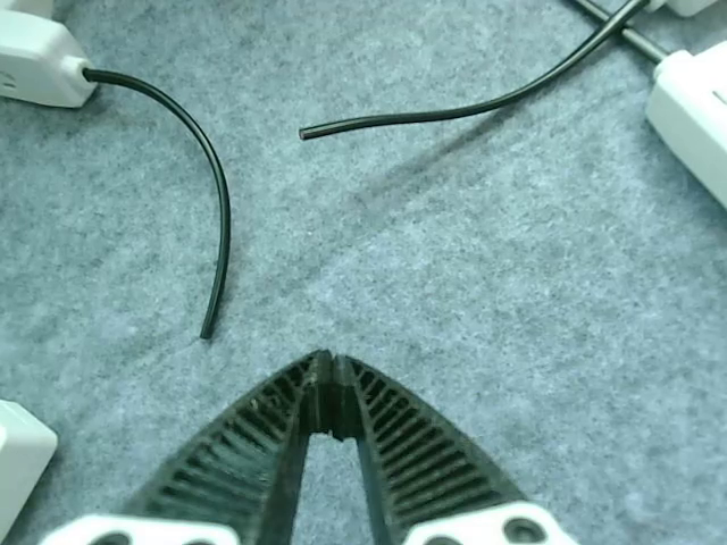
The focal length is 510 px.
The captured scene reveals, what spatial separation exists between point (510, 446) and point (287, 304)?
84 millimetres

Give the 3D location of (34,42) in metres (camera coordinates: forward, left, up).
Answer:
(0.198, 0.134, 0.089)

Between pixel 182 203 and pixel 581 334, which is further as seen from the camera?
pixel 182 203

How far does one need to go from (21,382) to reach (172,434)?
0.07 metres

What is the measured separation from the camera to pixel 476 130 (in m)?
0.18

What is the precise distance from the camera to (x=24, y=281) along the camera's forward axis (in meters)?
0.20

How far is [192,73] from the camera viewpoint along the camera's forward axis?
0.22m

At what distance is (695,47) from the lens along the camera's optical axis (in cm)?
17.7

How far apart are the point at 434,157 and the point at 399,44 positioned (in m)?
0.06

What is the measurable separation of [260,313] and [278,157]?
0.06 m

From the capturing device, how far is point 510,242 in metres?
0.17

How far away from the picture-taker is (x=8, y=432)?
0.506 feet

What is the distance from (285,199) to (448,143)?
0.06 metres

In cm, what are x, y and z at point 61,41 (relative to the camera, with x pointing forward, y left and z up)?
(19.9, 12.4, 9.0)

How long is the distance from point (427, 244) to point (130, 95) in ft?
0.50

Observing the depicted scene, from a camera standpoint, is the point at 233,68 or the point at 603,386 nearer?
the point at 603,386

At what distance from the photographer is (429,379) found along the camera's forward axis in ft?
0.52

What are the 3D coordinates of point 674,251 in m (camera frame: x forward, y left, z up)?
(0.158, -0.090, 0.007)

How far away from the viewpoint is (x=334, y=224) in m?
0.18

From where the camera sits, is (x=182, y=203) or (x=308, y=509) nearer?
(x=308, y=509)

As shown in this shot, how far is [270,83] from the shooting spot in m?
0.21
